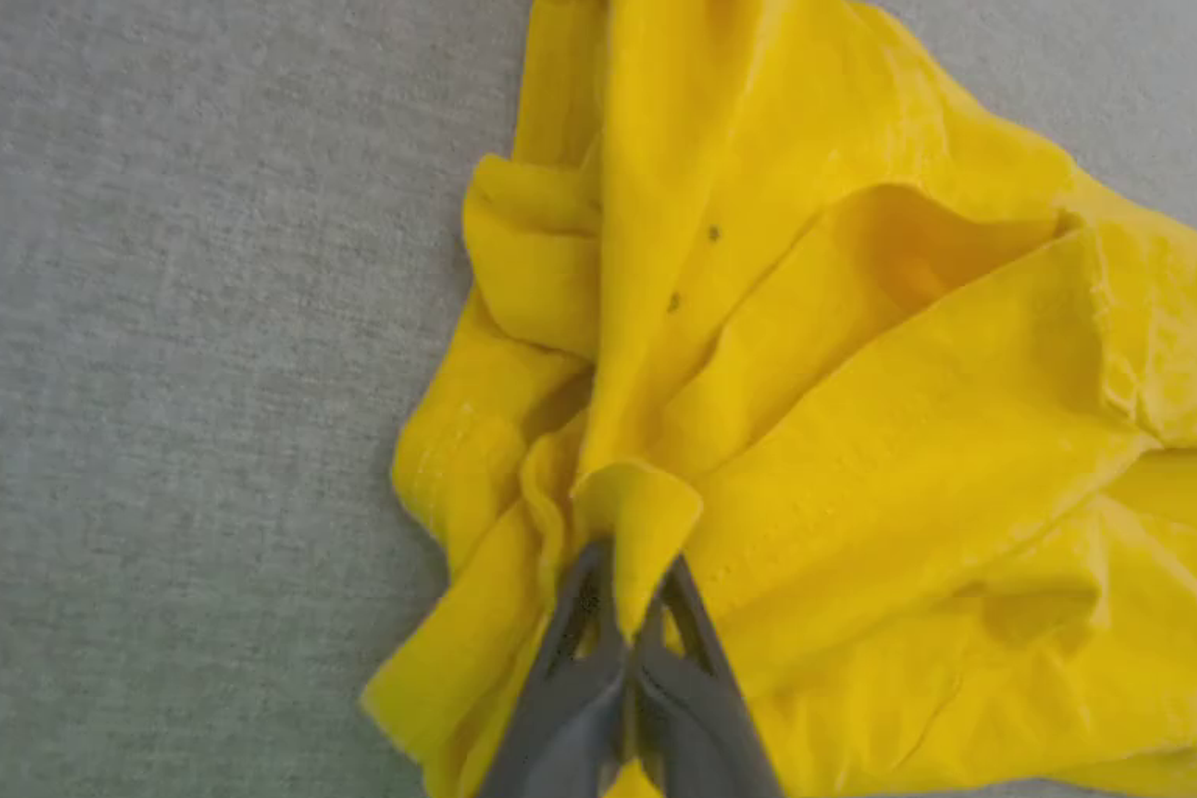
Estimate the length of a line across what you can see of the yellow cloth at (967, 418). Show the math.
True span ≈ 16.3 cm
Edges: (967, 95), (967, 786)
Apparent span = 786 - 95 = 691 px
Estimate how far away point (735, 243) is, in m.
0.145
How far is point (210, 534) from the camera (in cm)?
12.3
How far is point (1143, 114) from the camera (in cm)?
27.9
